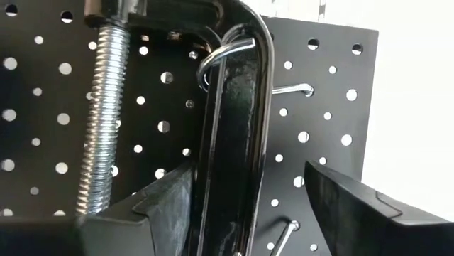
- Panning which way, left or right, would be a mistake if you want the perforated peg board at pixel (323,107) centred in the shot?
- left
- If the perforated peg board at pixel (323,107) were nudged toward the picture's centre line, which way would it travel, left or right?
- left
